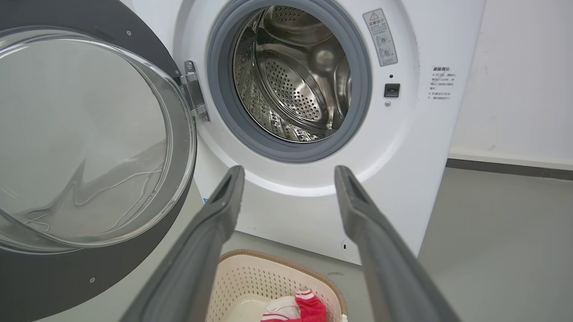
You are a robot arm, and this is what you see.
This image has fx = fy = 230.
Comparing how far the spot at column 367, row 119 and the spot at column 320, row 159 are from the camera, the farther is the spot at column 320, row 159.
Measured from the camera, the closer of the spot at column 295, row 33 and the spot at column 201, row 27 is the spot at column 201, row 27.
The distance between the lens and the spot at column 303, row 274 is 48.1 centimeters.
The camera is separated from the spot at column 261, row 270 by 53.5 centimeters.
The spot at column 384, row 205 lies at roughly 46.9 centimeters from the camera.
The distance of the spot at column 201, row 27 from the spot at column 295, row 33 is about 38.2 centimeters.
